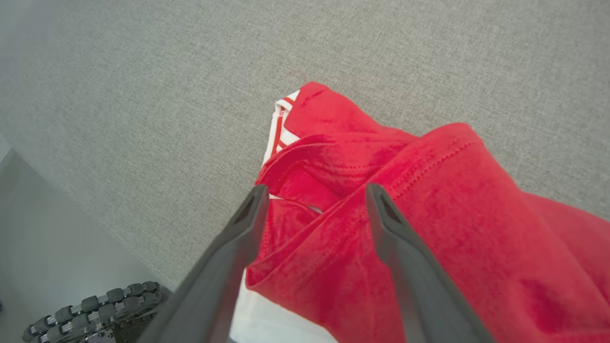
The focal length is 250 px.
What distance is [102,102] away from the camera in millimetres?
221

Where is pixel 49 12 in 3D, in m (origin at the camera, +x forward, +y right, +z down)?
(0.274, -0.306, -0.191)

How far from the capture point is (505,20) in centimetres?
17.5

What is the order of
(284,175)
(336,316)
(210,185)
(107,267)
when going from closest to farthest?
(336,316)
(284,175)
(210,185)
(107,267)

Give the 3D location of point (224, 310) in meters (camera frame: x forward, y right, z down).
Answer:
(0.063, -0.021, 0.036)

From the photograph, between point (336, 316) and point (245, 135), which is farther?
point (245, 135)

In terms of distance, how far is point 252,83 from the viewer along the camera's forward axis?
0.193m

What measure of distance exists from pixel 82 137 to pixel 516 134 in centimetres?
35.0

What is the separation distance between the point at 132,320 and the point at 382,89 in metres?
0.518

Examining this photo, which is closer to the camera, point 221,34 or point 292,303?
point 292,303

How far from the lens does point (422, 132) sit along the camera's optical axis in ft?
0.535

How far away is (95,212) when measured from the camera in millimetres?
221

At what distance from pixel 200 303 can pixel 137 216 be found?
7.16 inches

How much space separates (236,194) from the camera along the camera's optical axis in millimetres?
179

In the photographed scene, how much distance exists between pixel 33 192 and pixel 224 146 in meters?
0.764

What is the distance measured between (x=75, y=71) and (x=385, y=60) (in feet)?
0.967

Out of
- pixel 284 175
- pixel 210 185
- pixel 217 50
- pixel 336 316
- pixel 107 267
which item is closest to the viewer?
pixel 336 316

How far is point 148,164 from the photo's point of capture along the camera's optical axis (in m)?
0.201

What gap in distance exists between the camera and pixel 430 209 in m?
0.109

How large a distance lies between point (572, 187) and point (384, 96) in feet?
0.422

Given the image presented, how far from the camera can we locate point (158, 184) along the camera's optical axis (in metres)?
0.196

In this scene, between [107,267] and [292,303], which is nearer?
[292,303]

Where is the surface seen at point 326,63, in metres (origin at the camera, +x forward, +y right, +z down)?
(0.186, 0.017, -0.082)
